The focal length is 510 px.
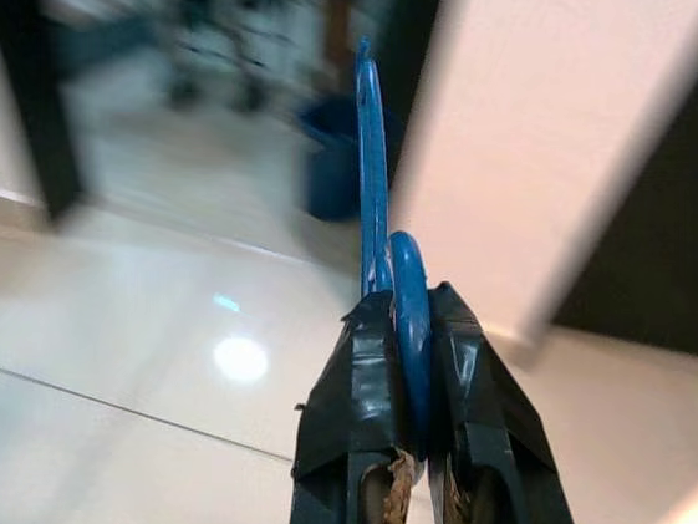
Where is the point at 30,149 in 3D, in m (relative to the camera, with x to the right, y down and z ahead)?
(-0.664, -0.234, 1.037)

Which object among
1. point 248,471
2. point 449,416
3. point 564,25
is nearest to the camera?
point 449,416

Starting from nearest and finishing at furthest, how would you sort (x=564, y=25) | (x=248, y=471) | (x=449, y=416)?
(x=449, y=416)
(x=564, y=25)
(x=248, y=471)

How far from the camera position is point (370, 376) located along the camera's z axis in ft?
0.23

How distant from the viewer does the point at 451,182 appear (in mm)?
864

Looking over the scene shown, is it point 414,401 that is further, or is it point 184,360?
point 184,360

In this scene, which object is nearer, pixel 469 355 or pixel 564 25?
pixel 469 355

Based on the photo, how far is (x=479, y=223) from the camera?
2.959 ft

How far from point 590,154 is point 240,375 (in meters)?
0.73

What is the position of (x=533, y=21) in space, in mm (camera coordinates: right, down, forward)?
(256, -334, 681)

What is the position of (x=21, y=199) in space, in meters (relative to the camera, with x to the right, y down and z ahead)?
(-0.738, -0.141, 1.126)

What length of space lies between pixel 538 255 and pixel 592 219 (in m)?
0.11

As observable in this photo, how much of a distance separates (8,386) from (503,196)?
0.93 metres

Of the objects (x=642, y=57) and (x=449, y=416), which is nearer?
(x=449, y=416)

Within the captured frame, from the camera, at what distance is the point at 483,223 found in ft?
2.95

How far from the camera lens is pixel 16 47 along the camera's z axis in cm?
93.7

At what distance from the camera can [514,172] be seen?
2.719ft

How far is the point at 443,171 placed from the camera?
856 millimetres

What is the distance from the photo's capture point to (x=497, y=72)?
2.417ft

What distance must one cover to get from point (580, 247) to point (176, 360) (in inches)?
30.73

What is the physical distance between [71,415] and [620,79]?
40.42 inches

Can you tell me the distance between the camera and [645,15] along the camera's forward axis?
2.126ft

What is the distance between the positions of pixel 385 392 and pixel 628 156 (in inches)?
33.43
